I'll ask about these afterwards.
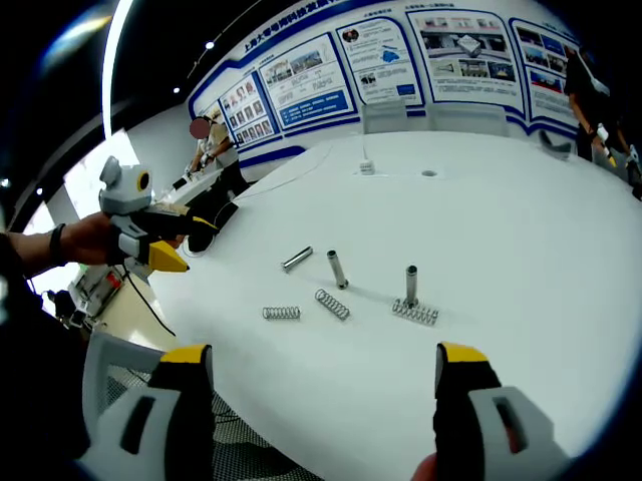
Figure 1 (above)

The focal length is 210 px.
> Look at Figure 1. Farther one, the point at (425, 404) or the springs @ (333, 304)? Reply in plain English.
Of the point at (425, 404) and the springs @ (333, 304), the camera is farther from the springs @ (333, 304).
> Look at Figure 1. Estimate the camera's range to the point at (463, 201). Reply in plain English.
The scene depth at the point at (463, 201) is 34.2 centimetres.
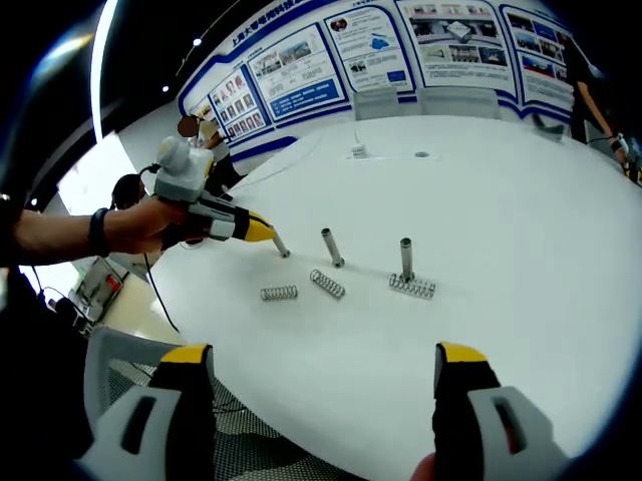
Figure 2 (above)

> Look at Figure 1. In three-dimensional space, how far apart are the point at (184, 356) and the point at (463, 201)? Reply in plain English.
The actual distance between the point at (184, 356) and the point at (463, 201) is close to 45.5 centimetres.
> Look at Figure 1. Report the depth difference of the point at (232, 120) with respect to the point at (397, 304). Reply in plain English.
Along the viewing axis, the point at (232, 120) lies beyond the point at (397, 304) by 269.4 centimetres.
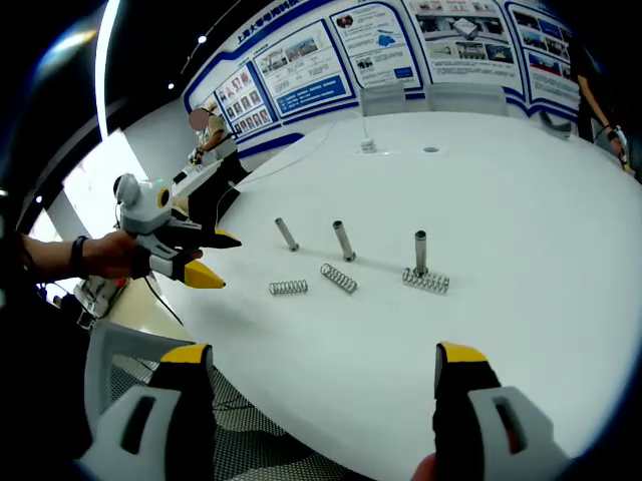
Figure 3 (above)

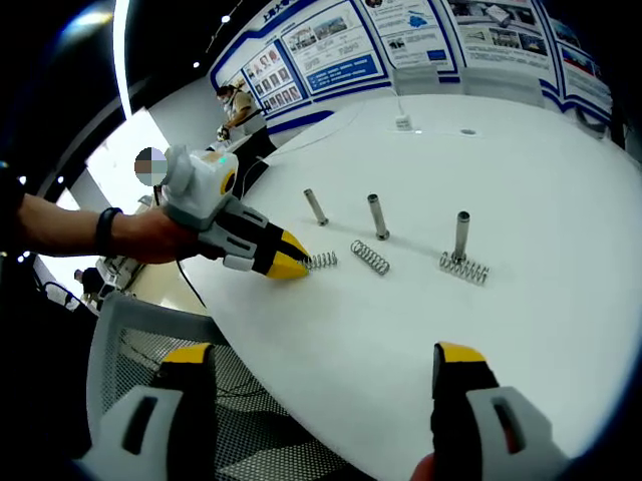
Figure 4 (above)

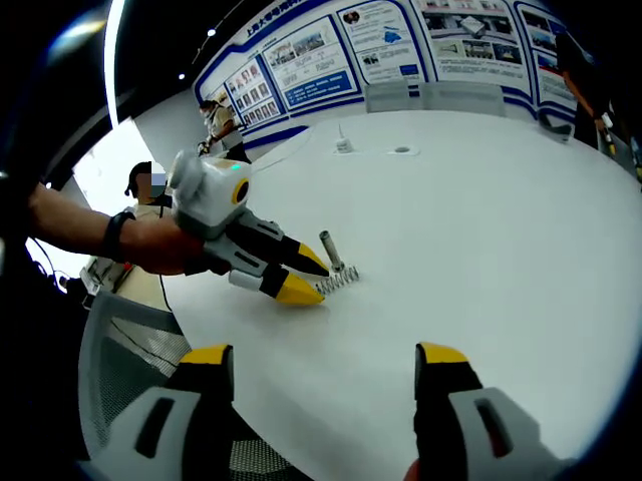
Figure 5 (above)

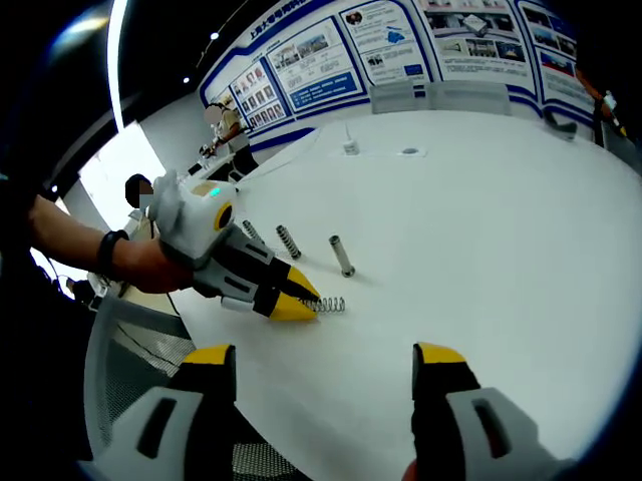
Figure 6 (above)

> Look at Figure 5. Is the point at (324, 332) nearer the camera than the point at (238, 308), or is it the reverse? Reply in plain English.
The point at (324, 332) and the point at (238, 308) differ in depth, and the closer of them is the point at (324, 332).
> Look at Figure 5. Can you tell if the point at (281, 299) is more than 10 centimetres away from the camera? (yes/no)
Yes.
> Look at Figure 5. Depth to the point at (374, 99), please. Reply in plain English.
The point at (374, 99) has a depth from the camera of 162.4 centimetres.
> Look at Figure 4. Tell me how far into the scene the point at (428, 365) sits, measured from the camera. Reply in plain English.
The estimated depth of the point at (428, 365) from the camera is 13.6 centimetres.
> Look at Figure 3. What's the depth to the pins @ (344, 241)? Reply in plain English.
From the lens, the pins @ (344, 241) are about 25.5 centimetres away.
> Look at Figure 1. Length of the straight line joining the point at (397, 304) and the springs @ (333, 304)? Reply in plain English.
The Euclidean distance from the point at (397, 304) to the springs @ (333, 304) measures 7.8 centimetres.
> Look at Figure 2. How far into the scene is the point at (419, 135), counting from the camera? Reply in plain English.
The point at (419, 135) appears at a camera distance of 58.1 centimetres.
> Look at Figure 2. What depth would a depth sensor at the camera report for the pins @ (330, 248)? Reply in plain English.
The depth of the pins @ (330, 248) is 26.2 centimetres.
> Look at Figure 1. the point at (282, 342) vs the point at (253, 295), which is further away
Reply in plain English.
For the point at (282, 342) versus the point at (253, 295), the deeper object is the point at (253, 295).
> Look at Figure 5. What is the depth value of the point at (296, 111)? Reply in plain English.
The point at (296, 111) sits 247.1 centimetres from the camera.
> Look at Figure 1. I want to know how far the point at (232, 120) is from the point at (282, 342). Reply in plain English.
Taking depth into account, the point at (232, 120) and the point at (282, 342) are 388.3 centimetres apart.
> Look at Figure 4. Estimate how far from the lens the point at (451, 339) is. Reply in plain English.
In camera coordinates, the point at (451, 339) has a depth of 14.1 centimetres.
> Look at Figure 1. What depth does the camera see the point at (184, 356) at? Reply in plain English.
The image puts the point at (184, 356) at a depth of 7.6 centimetres.
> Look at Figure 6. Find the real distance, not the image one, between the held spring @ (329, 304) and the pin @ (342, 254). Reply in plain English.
The real-world distance between the held spring @ (329, 304) and the pin @ (342, 254) is approximately 5.9 centimetres.
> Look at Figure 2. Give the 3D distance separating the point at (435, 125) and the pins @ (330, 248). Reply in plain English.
As the crow flies, the point at (435, 125) to the pins @ (330, 248) is 74.4 centimetres.
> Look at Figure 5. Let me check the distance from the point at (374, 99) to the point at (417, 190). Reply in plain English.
The point at (374, 99) and the point at (417, 190) sit about 187.9 centimetres from each other.
